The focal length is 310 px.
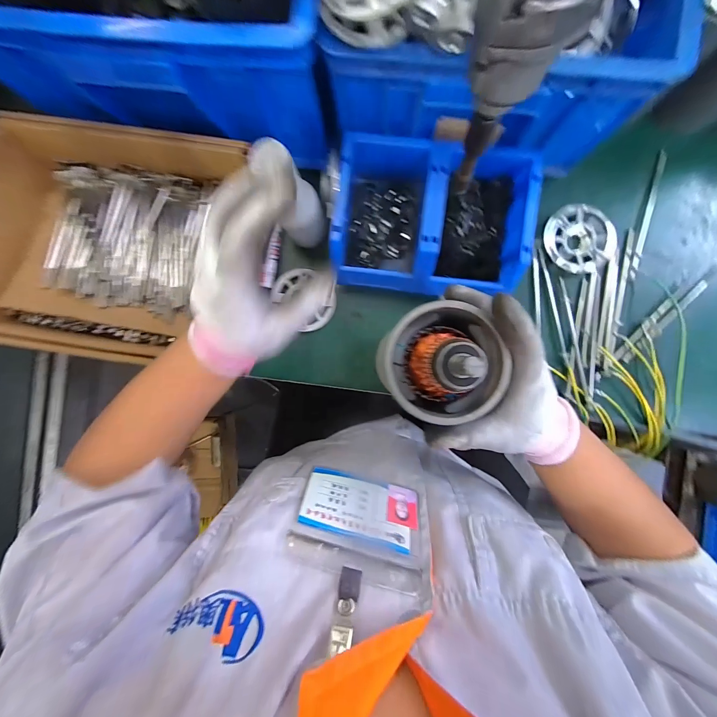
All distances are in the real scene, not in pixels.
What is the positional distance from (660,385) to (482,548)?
1.057 feet

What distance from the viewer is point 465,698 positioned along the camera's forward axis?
0.165m

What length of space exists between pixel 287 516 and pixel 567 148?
467mm

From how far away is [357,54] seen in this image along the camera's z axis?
0.821 feet

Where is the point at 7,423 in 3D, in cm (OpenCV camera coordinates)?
(-48.6, 9.0, 42.3)

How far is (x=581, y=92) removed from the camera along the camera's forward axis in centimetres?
26.3

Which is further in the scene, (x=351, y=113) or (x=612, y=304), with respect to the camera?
(x=612, y=304)

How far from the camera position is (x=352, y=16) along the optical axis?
232 millimetres

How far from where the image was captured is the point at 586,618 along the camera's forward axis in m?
0.184

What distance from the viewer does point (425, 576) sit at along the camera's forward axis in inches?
8.42

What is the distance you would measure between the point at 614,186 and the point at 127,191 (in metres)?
0.616

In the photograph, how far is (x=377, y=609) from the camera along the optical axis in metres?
0.197

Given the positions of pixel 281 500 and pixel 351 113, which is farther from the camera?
pixel 351 113

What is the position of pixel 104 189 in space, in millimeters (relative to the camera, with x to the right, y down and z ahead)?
(-312, -208, 376)

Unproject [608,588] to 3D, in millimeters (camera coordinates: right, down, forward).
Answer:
(194, 178, 237)

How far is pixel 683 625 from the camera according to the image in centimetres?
20.2

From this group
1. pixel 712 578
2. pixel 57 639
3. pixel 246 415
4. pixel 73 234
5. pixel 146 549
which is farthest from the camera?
pixel 246 415

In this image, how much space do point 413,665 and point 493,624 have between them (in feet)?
0.183

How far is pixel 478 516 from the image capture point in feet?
0.780

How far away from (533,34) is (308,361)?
32.6 cm

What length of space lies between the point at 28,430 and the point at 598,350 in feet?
2.496

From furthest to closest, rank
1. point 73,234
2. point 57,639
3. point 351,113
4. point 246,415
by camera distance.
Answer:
point 246,415 → point 73,234 → point 351,113 → point 57,639
